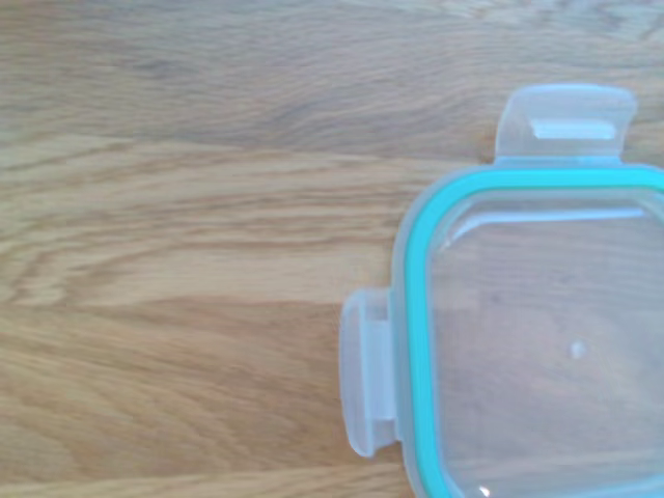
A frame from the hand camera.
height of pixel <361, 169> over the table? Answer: Roughly 0.000m.
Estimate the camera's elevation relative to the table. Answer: Roughly 0.200m.
